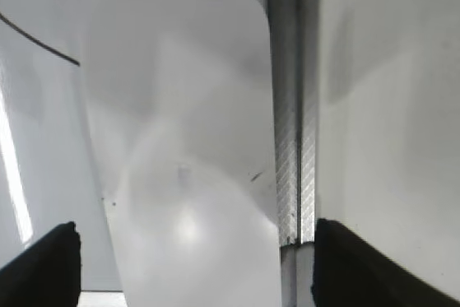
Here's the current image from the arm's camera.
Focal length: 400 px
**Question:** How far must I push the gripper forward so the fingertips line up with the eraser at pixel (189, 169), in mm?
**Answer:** 18 mm

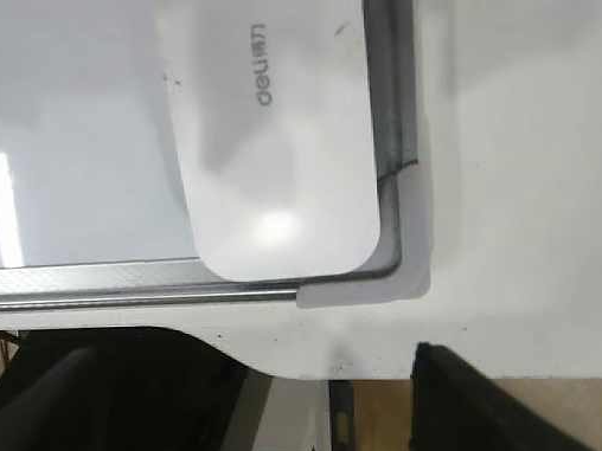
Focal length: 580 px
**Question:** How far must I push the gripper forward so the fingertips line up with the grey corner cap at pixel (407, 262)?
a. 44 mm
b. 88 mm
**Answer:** b

